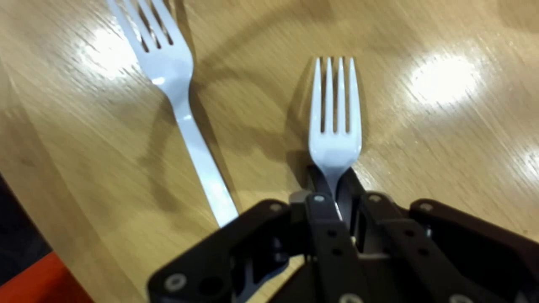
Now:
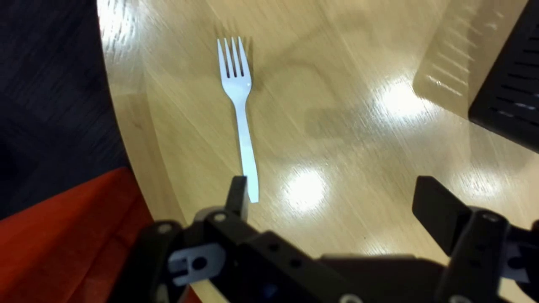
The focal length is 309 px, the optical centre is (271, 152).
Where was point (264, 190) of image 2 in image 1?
hidden
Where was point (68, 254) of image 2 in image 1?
out of view
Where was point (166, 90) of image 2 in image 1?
[52, 95]
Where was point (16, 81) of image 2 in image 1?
hidden
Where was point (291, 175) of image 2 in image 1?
hidden
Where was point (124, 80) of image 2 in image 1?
out of view
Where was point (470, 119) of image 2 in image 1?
out of view
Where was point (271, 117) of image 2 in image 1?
[242, 111]
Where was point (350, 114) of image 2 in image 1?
[384, 82]
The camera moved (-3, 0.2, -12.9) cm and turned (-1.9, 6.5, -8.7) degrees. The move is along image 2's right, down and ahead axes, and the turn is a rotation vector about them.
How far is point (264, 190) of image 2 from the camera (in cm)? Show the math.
In image 1: hidden, so can't triangulate
Depth by eye: about 31.9 cm
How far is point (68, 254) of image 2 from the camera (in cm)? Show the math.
In image 1: out of view, so can't triangulate
Depth by eye: about 42.9 cm
